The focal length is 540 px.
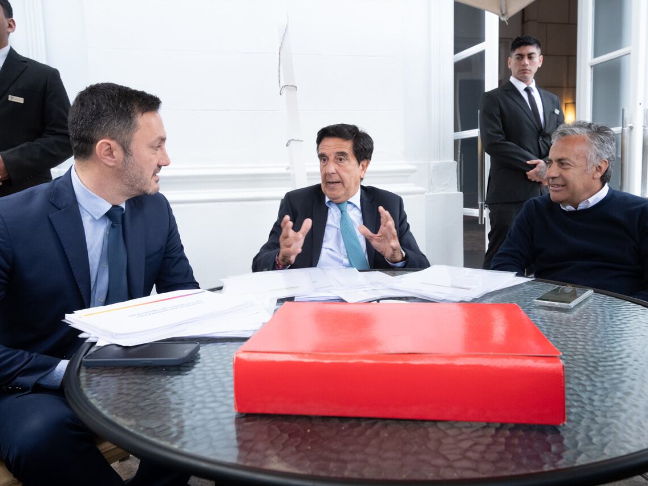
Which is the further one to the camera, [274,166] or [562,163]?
[274,166]

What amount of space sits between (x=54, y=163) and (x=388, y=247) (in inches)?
60.9

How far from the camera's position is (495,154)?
342 cm

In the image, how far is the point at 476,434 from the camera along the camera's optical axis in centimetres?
63

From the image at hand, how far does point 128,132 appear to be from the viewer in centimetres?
154

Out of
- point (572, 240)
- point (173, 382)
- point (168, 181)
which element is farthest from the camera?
point (168, 181)

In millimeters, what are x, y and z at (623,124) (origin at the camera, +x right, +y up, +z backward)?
(1875, 745, -3393)

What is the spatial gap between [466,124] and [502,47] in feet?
22.8

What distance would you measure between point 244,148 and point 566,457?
283 cm

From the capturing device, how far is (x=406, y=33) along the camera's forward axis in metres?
3.92

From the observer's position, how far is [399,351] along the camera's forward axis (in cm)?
64

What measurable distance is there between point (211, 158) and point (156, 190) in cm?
155

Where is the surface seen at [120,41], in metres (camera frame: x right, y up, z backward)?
(-1.13, 1.11, -2.96)

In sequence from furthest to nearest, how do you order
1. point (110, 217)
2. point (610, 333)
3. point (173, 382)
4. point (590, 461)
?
point (110, 217) → point (610, 333) → point (173, 382) → point (590, 461)

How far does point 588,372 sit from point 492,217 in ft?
9.38

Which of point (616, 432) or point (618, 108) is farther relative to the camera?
point (618, 108)

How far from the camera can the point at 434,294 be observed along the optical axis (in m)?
1.33

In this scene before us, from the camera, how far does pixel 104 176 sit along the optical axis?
1513mm

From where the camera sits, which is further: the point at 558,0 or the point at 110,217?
the point at 558,0

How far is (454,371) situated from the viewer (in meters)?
0.62

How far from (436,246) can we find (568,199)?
6.34 feet

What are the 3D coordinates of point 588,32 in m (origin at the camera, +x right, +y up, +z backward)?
(1.92, 1.53, -3.92)

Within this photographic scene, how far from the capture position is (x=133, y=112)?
1545 mm
